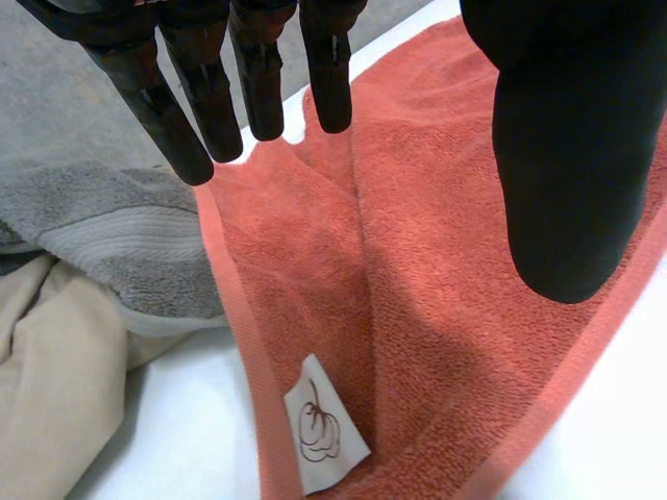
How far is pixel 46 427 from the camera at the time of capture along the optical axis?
0.210m

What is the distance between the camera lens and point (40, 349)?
9.30 inches

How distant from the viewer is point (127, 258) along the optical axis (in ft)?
0.792

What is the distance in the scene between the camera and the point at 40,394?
0.720ft

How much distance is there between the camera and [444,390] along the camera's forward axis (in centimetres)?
17.5

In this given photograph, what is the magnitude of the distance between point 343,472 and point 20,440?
0.168 metres

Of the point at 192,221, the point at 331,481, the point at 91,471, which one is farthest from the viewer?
the point at 192,221

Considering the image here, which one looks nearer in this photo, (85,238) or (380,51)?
(85,238)

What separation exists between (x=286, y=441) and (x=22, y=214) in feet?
0.702

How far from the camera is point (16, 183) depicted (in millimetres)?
259

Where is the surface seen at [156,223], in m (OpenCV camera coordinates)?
(-0.115, -0.020, 0.265)

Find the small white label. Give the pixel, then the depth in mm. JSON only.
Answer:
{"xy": [324, 427], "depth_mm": 186}

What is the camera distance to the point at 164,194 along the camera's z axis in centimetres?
27.9

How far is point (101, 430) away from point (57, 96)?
48.7 cm

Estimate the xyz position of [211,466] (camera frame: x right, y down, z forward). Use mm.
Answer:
(-62, 106, 203)

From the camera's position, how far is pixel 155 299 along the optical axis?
23.9cm

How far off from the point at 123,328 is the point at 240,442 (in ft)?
0.336

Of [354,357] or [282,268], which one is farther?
[282,268]
